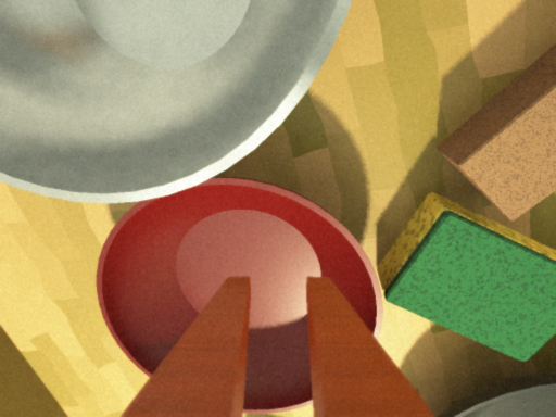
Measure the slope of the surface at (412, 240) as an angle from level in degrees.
89

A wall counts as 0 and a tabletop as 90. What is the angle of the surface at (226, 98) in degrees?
40

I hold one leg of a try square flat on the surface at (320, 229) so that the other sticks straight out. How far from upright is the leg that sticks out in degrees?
46

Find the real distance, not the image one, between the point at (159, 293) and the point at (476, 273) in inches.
7.1

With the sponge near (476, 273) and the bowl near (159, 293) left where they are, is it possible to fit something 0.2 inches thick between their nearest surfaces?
Yes.

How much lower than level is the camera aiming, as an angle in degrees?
66

